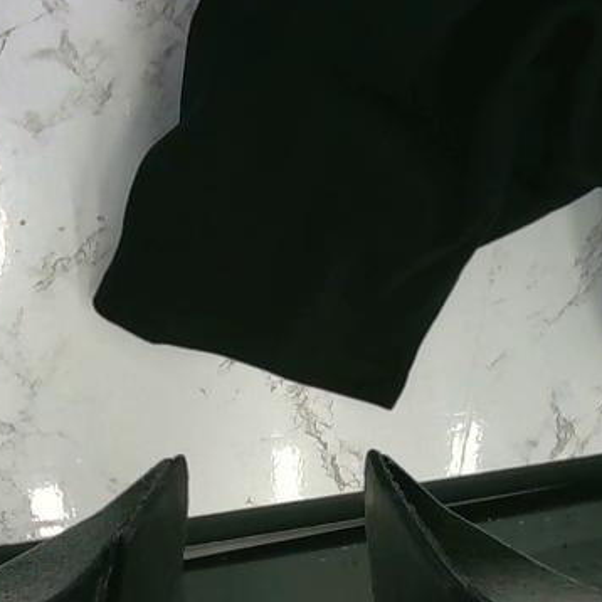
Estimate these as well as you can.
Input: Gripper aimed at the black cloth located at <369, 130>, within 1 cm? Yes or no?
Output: No
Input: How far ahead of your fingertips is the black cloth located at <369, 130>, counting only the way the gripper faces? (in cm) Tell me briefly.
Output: 14 cm or so.
